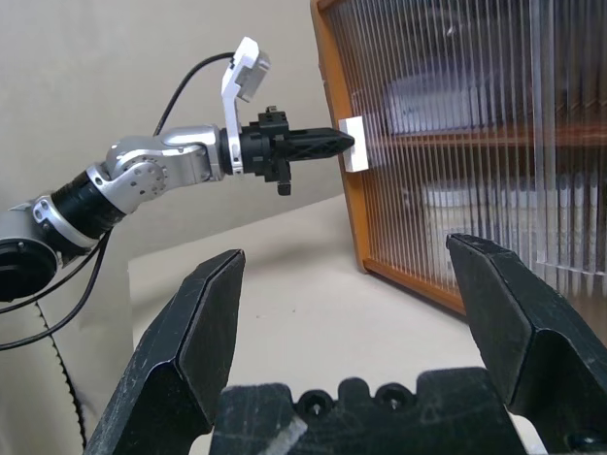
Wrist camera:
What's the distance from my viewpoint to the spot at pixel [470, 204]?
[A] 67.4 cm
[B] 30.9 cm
[B] 30.9 cm
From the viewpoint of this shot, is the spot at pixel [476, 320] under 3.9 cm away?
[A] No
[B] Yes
[A] No
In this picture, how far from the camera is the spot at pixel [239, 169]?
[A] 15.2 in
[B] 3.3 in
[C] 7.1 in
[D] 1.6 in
[A] 15.2 in
